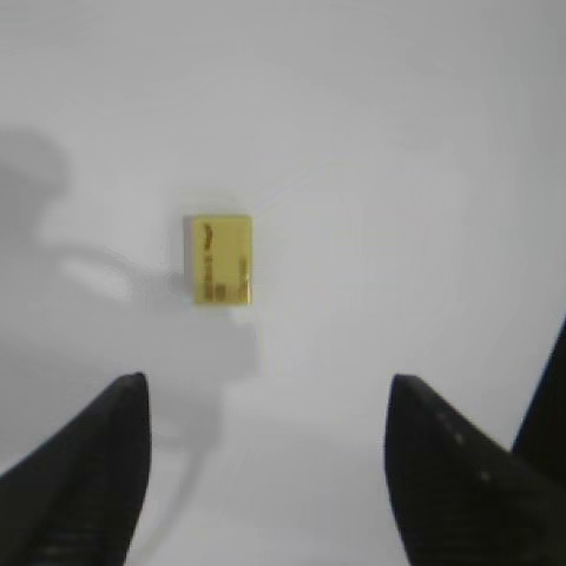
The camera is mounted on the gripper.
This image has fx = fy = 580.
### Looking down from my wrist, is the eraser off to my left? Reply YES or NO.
YES

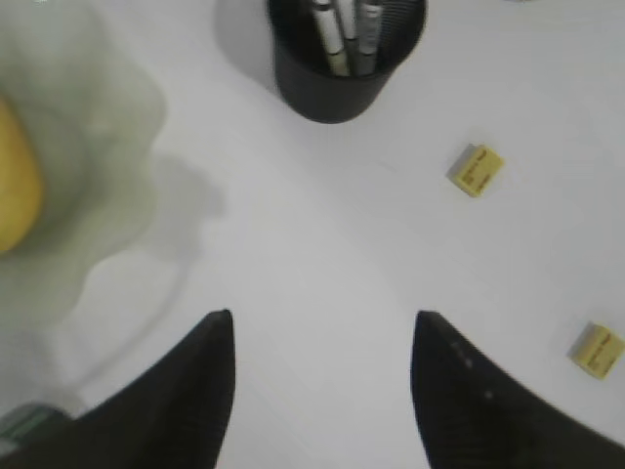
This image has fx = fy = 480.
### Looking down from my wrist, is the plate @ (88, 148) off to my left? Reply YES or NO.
YES

